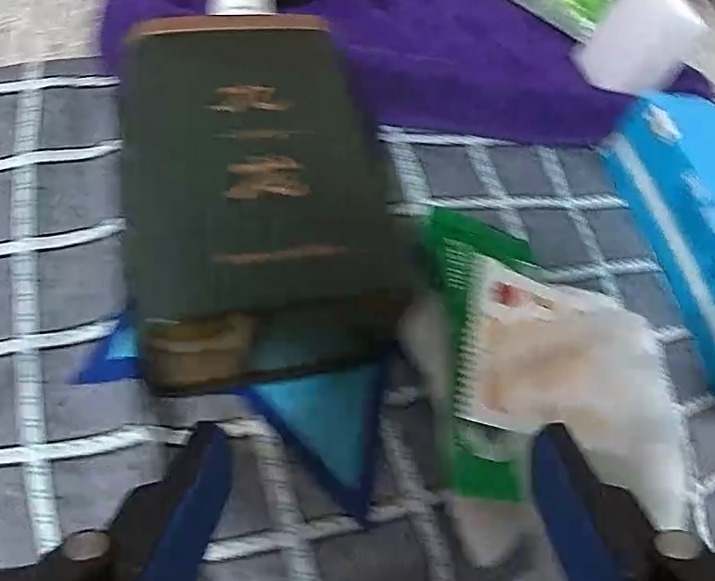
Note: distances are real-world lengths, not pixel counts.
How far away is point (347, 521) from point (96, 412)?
8.9 cm

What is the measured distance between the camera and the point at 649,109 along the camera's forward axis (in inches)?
9.97

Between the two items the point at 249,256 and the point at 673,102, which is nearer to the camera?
the point at 249,256

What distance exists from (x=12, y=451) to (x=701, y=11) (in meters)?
0.70

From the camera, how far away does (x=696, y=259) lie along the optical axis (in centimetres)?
24.2

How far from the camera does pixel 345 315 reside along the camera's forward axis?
158mm

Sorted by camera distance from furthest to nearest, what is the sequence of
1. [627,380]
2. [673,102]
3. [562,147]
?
1. [562,147]
2. [673,102]
3. [627,380]

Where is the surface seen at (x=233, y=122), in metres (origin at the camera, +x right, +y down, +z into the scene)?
(-0.038, -0.051, 0.164)

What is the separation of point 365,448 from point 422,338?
0.147ft

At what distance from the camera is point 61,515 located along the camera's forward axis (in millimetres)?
151

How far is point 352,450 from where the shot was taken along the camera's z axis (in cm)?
18.8

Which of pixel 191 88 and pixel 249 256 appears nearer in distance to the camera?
pixel 249 256

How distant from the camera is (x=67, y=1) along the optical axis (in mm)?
264

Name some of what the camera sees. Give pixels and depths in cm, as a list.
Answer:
- dark green box (250,187): 15.4 cm

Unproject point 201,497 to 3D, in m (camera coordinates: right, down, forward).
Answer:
(-0.028, 0.037, 0.096)

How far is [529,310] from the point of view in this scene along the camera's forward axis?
7.43 inches

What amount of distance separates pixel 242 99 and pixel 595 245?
18.5 cm

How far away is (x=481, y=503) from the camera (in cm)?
18.1
